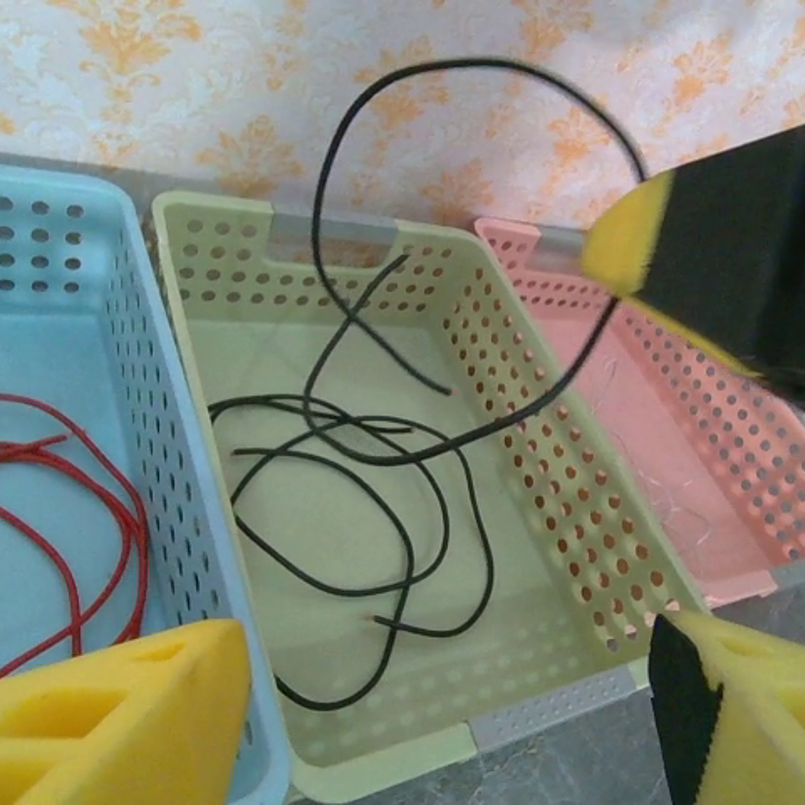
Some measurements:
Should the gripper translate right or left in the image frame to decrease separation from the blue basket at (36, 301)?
left
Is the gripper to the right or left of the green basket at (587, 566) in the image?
left
